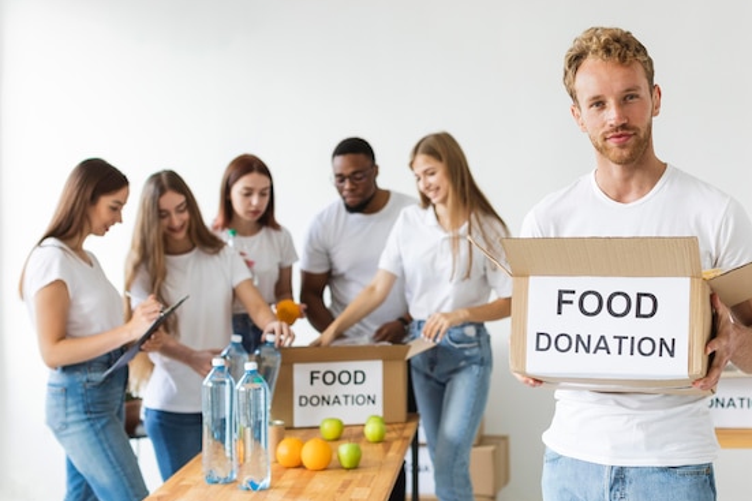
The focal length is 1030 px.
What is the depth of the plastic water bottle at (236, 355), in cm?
293.8
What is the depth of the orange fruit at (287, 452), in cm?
252.5
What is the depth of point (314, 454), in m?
2.492
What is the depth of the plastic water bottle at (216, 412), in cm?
238.9
